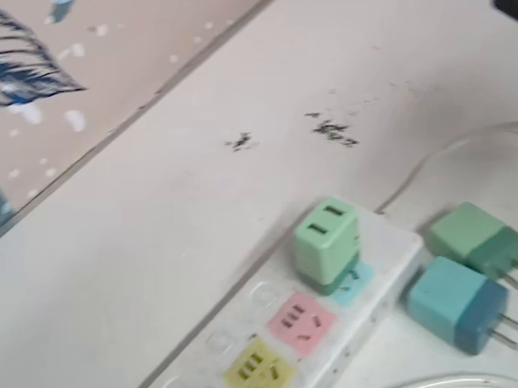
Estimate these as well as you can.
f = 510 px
Quick one: depth of the green plug at pixel x=324, y=238? Answer: around 31.3 centimetres
Looking at the picture, what's the actual width of the green plug at pixel x=324, y=238? Answer: around 5.3 centimetres
